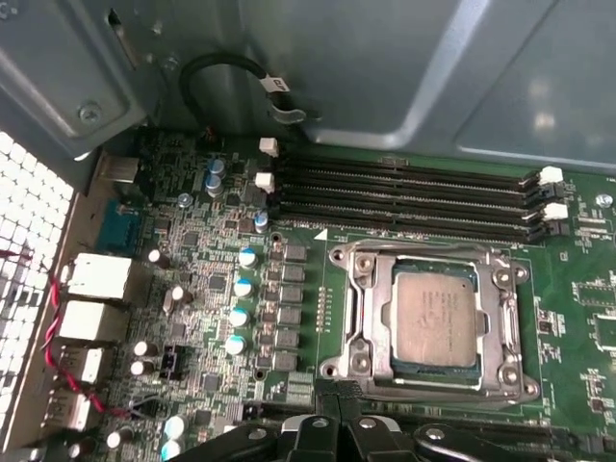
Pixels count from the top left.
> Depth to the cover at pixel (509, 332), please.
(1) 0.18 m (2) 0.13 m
1
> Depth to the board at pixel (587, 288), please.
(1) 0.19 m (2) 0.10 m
1
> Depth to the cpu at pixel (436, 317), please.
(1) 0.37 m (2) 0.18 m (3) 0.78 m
2
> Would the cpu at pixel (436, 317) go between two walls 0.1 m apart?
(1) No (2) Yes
2
